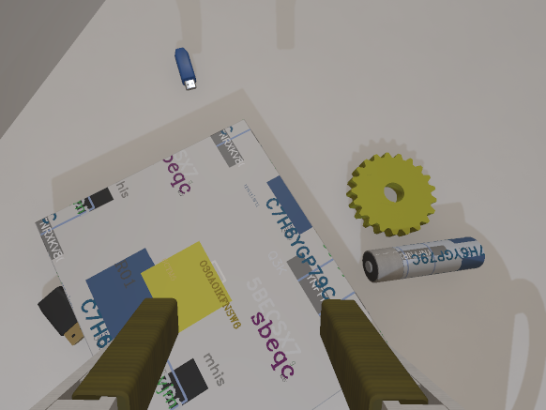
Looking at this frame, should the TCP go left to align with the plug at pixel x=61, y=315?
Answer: yes
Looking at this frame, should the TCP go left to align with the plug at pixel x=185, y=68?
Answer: yes
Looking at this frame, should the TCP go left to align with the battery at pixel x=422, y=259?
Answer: no
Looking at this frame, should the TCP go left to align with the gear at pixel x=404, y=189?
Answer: no
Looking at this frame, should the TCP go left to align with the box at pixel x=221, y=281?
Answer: yes
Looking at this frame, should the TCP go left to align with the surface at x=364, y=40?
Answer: no
